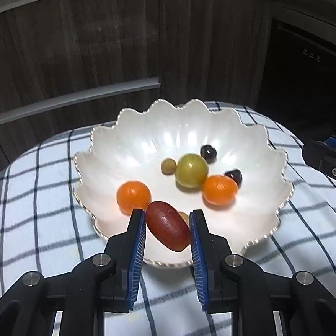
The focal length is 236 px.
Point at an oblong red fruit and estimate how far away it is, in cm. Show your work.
Position in the image: (167, 229)
Edge pixels: (155, 238), (180, 214)
Apparent size = sqrt((180 - 155)^2 + (238 - 214)^2) = 35 px
Physical size: about 1.7 cm
Distance from the camera = focal length * physical size / apparent size = 236 * 1.7 / 35 = 11.5 cm
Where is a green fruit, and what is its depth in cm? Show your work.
Position in the image: (191, 170)
Edge pixels: (186, 188), (196, 154)
Apparent size = sqrt((196 - 186)^2 + (188 - 154)^2) = 35 px
Physical size: about 4.8 cm
Distance from the camera = focal length * physical size / apparent size = 236 * 4.8 / 35 = 32.4 cm
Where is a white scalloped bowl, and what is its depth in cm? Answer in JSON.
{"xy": [131, 141], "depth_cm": 37.3}
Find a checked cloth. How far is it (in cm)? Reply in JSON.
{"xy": [36, 186], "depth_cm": 33.4}
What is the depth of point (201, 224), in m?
0.10
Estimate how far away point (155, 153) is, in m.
0.38
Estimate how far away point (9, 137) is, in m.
0.65
